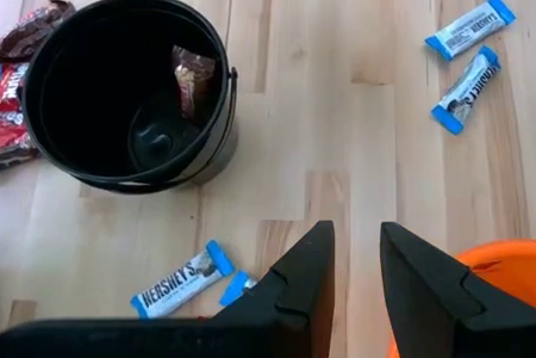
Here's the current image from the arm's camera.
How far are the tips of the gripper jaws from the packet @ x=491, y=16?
381 millimetres
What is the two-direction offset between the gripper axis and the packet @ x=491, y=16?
164 millimetres right, 70 millimetres up
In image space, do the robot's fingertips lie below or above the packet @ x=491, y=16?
below
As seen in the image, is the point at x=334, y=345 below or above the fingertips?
below
